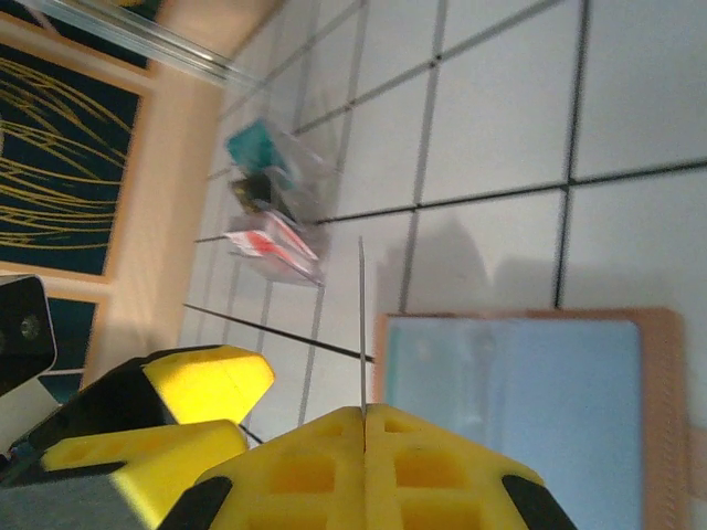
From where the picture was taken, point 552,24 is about 21.7 cm away.
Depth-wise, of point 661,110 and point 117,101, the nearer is point 661,110.
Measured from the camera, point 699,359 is 14.6 cm away.
